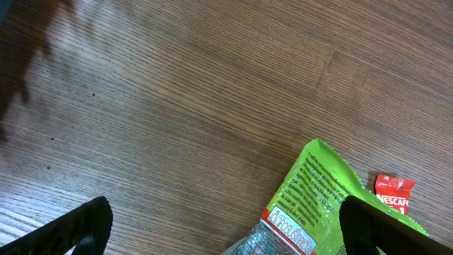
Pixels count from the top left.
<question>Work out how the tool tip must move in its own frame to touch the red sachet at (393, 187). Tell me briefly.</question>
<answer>Shift 5.9 inches right, 2.5 inches down and 3.5 inches forward.</answer>
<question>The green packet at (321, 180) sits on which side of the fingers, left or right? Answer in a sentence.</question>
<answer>With respect to the fingers, the green packet at (321, 180) is located on the right.</answer>
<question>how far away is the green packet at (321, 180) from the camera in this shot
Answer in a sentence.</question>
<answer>The camera depth at the green packet at (321, 180) is 6.9 inches.</answer>
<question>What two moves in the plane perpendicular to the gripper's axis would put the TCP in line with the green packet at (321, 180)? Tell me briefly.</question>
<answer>Go 2.9 inches right and 1.6 inches down.</answer>
